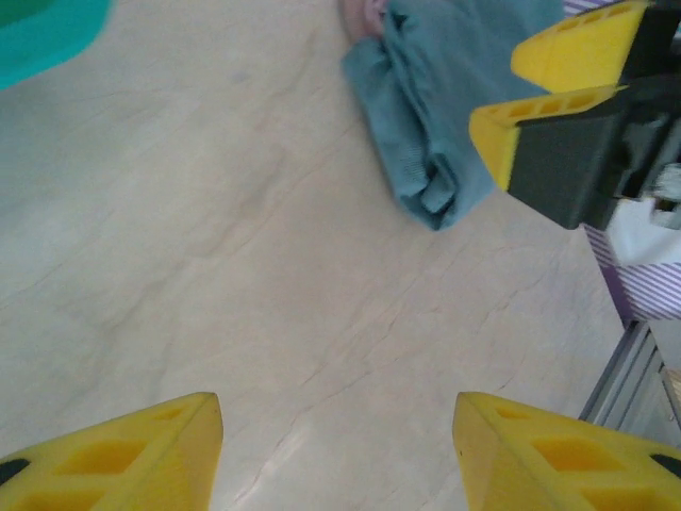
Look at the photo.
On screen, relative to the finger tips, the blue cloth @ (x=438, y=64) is higher.
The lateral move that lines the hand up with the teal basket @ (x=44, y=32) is 83 mm left.
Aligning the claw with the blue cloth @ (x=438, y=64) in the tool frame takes 74 mm right and 66 mm up.
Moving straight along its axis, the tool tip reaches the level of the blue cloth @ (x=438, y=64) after 257 mm.
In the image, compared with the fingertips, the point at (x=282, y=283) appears higher.
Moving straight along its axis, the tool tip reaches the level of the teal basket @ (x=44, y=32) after 66 mm.
